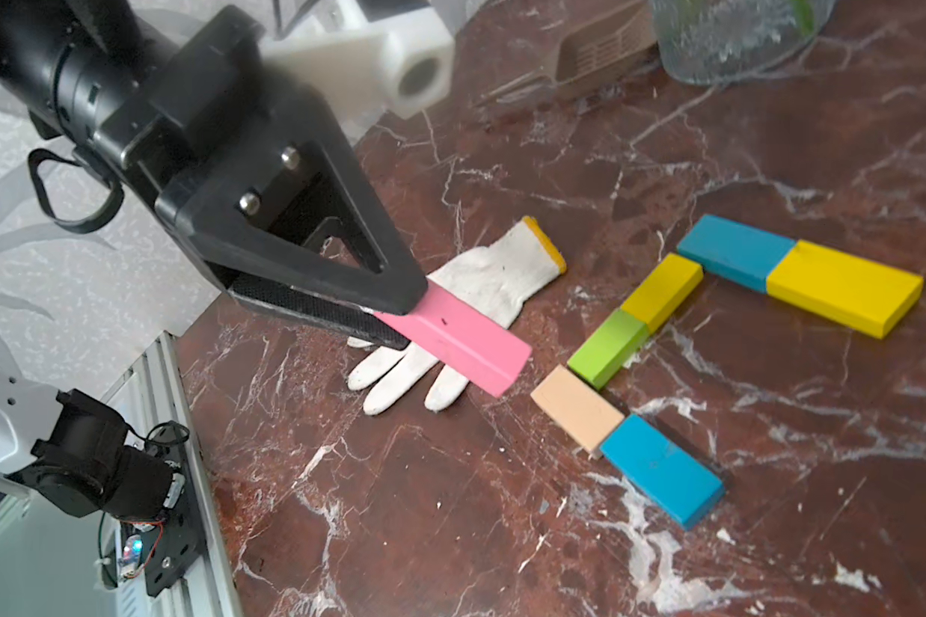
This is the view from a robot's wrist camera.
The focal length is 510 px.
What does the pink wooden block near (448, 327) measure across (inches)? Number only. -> 0.8
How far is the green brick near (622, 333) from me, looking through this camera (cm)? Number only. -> 33.5
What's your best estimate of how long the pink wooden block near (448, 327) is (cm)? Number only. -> 4.3
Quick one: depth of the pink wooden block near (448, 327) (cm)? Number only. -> 18.0
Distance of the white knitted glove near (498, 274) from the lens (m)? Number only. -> 0.434
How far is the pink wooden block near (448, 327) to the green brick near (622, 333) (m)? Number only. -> 0.199
